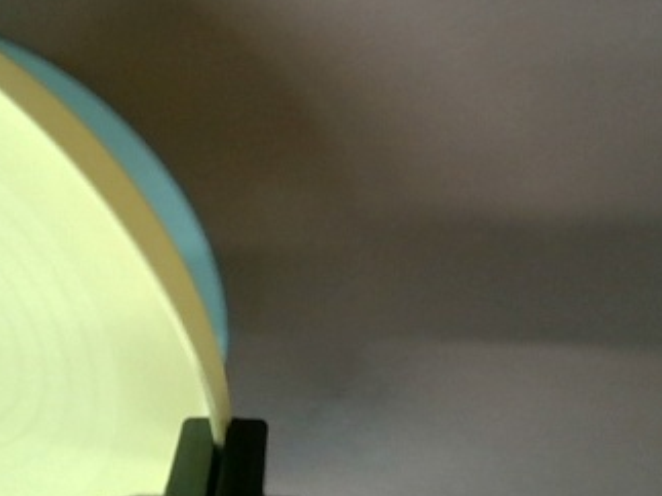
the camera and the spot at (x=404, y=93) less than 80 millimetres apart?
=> no
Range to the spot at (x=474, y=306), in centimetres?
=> Roughly 22.5 centimetres.
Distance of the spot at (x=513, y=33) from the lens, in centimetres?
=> Estimated at 18.3 centimetres.
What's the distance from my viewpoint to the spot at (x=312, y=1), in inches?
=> Depth: 7.5 inches.
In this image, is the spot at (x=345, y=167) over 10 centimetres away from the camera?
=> yes
